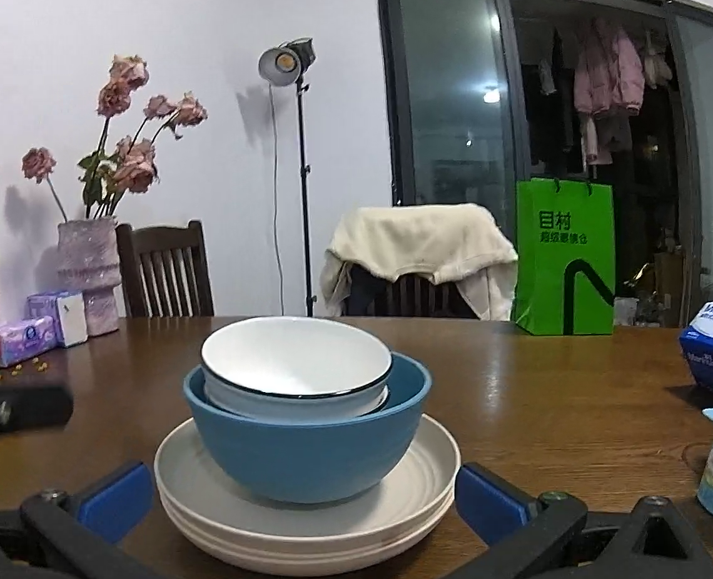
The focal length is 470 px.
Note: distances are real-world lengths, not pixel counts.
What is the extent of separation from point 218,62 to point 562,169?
2.837 m

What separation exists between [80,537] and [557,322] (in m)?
0.828

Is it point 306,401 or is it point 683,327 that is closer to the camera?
point 306,401

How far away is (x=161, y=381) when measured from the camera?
564 mm

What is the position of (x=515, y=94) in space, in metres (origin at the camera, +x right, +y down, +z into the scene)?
(0.814, -1.006, 2.125)

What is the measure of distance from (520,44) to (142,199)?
10.424 ft

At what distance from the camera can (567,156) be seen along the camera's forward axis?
3.339 m

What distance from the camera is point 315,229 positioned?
2.113m

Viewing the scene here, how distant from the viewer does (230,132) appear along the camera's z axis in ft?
6.009

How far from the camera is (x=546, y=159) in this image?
3.380 meters

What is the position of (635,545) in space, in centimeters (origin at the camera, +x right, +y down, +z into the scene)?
(5.2, 4.3, 6.3)

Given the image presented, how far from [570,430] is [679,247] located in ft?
13.352

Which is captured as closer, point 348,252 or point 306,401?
point 306,401

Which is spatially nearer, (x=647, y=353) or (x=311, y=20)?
(x=647, y=353)

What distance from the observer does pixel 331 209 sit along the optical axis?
2.134 m

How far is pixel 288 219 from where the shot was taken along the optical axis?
205.4 centimetres

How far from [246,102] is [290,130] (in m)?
0.249

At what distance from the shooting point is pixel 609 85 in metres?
2.621

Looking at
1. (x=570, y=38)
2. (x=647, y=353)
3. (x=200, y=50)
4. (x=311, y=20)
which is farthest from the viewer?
(x=570, y=38)

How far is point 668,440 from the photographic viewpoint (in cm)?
35.9

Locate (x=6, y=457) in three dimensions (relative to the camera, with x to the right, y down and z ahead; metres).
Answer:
(-0.335, 0.151, 0.332)

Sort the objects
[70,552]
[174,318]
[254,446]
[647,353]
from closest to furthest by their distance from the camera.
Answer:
[70,552] < [254,446] < [647,353] < [174,318]

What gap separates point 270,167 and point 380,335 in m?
1.599
